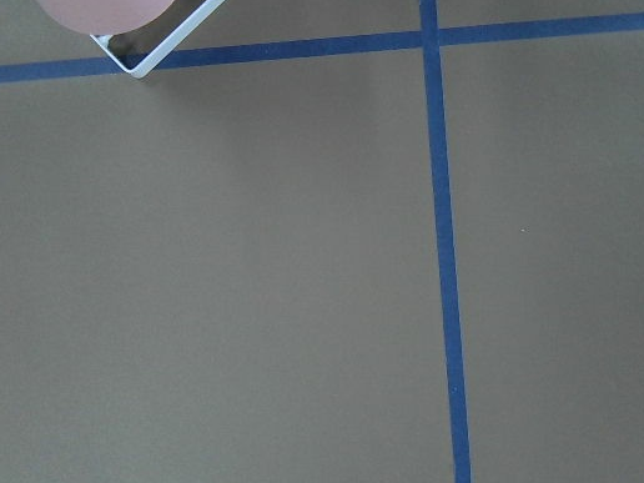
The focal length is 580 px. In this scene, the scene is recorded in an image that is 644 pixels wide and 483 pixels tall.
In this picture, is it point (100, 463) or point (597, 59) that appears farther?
point (100, 463)

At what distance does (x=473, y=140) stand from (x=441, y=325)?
11.2 cm

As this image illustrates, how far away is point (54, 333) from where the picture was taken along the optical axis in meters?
0.356

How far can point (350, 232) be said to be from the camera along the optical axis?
347 millimetres

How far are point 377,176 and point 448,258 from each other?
65mm

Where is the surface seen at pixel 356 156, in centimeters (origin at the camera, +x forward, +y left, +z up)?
(34.5, -2.1, 5.1)

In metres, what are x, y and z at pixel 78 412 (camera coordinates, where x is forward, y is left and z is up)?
(0.358, 0.149, -0.104)

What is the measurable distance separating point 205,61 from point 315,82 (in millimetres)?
66

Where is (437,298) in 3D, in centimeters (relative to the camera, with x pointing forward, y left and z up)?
(34.8, -7.0, -3.5)

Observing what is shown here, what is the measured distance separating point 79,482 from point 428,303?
0.789 feet

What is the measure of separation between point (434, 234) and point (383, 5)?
5.44 inches

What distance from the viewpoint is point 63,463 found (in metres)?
0.360

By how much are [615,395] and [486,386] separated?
7.9 cm

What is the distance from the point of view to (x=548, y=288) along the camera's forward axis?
0.345 m

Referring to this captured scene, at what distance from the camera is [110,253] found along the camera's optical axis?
352mm

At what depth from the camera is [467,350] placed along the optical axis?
0.349 metres

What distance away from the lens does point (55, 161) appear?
0.350 metres

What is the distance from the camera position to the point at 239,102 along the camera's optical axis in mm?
345

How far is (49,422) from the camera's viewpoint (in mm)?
359
